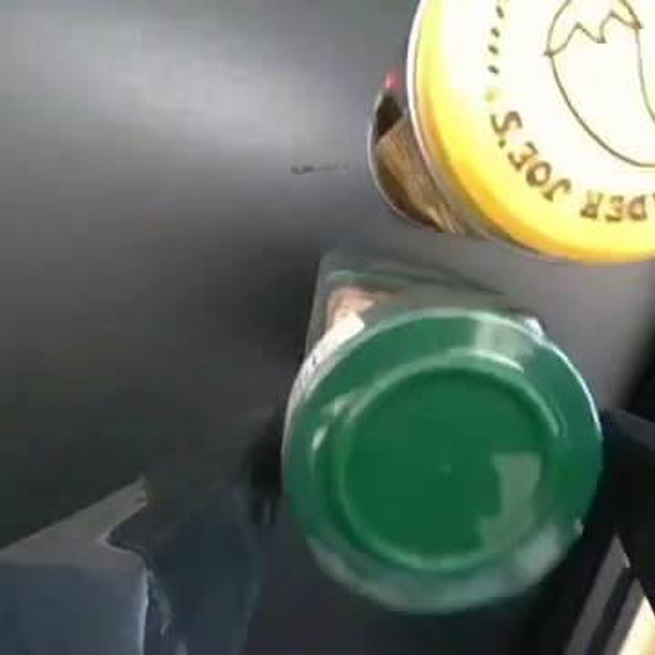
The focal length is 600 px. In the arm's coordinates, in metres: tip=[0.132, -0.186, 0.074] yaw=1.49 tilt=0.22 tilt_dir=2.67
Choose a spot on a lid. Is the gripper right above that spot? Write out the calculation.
Lid: pixel (603, 108)
Where the gripper would land: (442, 431)
Gap right in the image ~ 0.015 m
Gap up in the image ~ 0.051 m
Image right, in the arm's axes = (cos(yaw), sin(yaw)) = (cos(1.49), sin(1.49)) = (0.081, 0.997)
Image up, in the arm's axes = (-sin(yaw), cos(yaw)) = (-0.997, 0.081)
Move = gap right * image right + gap up * image up = 0.015 * (0.081, 0.997) + 0.051 * (-0.997, 0.081) = (-0.050, 0.019) m
New position = tip + move = (0.132, -0.186) + (-0.050, 0.019) = (0.082, -0.167) m
Distance to move = sqrt((-0.050)**2 + 0.019**2) = 0.053 m
Lined up (within 0.02 m)? 0.053 >= 0.02, so no
